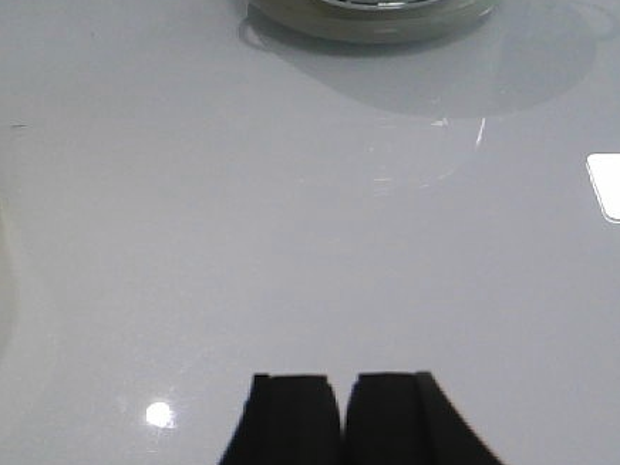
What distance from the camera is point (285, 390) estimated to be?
0.357ft

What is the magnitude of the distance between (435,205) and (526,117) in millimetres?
123

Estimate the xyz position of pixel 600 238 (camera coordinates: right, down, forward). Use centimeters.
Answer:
(16.8, 0.3, 40.1)

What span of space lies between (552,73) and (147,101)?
307 millimetres

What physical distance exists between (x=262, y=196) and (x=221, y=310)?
0.302 feet

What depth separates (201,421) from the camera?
325 millimetres

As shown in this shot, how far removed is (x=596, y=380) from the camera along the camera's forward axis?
33.5 cm

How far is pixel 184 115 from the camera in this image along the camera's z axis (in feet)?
1.663

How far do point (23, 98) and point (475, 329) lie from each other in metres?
0.372

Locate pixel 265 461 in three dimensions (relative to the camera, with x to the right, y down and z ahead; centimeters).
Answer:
(-0.6, 3.0, 9.2)

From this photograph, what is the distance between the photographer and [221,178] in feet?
1.480

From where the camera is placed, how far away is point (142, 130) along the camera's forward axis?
0.496 metres

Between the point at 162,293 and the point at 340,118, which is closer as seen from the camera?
the point at 162,293

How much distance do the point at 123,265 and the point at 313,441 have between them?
0.321m

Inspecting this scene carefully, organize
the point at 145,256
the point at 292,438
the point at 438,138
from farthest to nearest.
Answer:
the point at 438,138 > the point at 145,256 > the point at 292,438

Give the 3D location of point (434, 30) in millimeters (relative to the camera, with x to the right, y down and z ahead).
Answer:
(96, -156, 541)

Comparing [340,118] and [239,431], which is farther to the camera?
[340,118]

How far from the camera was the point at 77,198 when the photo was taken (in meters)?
0.444

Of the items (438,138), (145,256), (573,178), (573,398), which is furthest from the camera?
(438,138)

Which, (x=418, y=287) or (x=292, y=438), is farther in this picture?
(x=418, y=287)

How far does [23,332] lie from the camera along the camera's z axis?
1.210 feet

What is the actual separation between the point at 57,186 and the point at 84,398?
0.546 feet

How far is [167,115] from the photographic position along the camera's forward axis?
0.506 m
